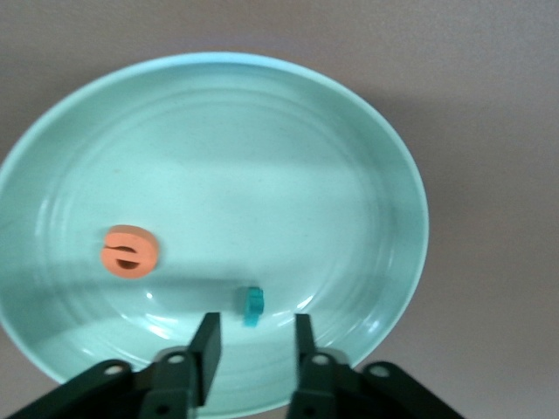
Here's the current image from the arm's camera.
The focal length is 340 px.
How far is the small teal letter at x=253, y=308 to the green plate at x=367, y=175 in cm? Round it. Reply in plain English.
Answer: The distance is about 9 centimeters.
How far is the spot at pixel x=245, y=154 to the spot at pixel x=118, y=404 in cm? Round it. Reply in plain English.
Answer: The distance is about 11 centimeters.
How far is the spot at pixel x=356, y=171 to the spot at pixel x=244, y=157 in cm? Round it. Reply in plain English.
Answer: The distance is about 5 centimeters.
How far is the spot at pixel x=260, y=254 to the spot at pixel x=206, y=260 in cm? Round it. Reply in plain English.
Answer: The distance is about 3 centimeters.
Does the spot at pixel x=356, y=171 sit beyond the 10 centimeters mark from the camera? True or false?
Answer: true
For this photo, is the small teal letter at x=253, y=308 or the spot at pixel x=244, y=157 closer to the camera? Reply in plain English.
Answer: The spot at pixel x=244, y=157 is nearer.
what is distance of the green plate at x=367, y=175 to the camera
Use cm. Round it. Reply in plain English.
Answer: Around 16 centimeters.
